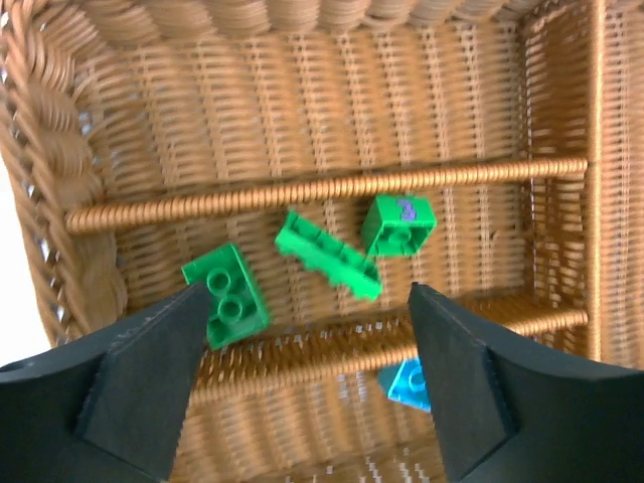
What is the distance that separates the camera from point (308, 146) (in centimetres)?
22.8

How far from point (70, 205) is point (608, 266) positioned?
1.081ft

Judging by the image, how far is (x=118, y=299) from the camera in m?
0.209

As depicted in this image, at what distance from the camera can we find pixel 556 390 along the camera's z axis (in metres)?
0.057

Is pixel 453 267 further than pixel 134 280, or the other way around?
pixel 453 267

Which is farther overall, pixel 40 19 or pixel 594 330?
pixel 594 330

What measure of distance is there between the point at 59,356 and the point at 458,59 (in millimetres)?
245

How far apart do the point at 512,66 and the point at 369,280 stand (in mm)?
160

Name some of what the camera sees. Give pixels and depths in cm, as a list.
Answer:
- cyan lego [408, 382]: 23.5 cm

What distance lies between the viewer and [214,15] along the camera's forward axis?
0.186m

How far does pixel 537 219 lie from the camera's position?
24.8 centimetres

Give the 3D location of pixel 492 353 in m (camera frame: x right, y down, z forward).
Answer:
(0.034, 0.023, 0.081)

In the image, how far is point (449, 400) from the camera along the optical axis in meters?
0.106

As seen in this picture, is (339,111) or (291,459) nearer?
(339,111)

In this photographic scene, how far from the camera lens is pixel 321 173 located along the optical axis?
0.231 metres

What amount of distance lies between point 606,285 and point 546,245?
0.252ft

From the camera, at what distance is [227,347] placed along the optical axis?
0.229 metres

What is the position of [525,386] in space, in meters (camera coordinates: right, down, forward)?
(0.034, 0.024, 0.066)
